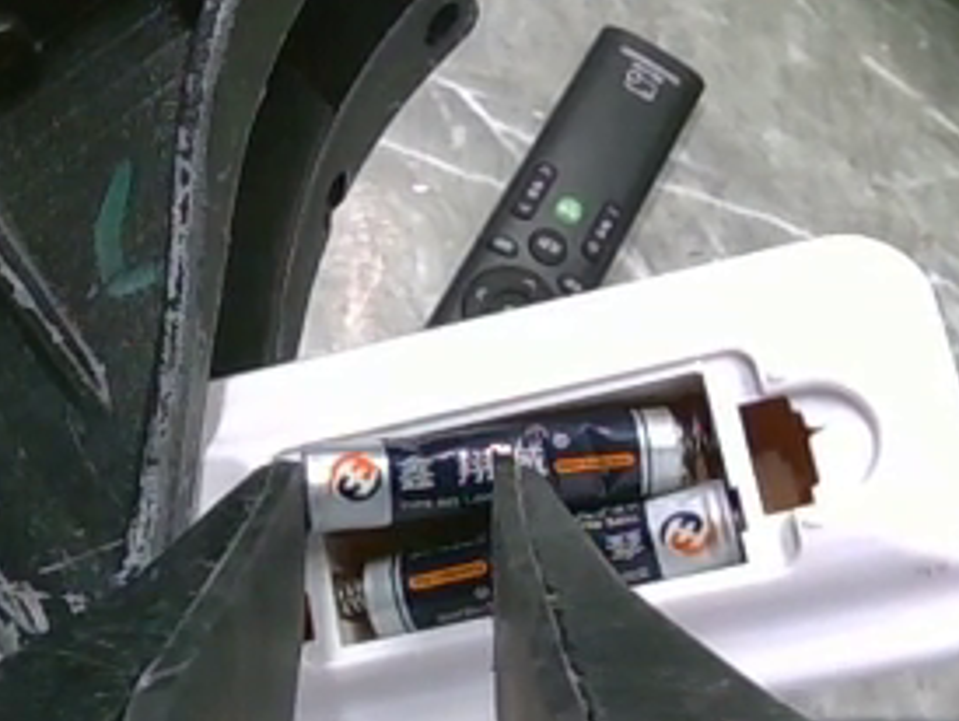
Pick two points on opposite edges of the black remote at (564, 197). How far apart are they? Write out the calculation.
Physical span ≈ 3.7 cm
Opposite edges: (521, 171), (623, 232)
Apparent span = sqrt((623 - 521)^2 + (232 - 171)^2) = 119 px
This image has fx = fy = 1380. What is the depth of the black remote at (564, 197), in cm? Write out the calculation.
Distance from the camera = focal length * physical span / apparent span = 1380 * 3.7 / 119 = 42.9 cm
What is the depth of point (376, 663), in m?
0.151
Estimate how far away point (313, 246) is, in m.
0.197
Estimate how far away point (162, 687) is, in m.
0.087
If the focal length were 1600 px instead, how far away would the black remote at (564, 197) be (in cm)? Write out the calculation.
Distance from the camera = focal length * physical span / apparent span = 1600 * 3.7 / 119 = 49.7 cm
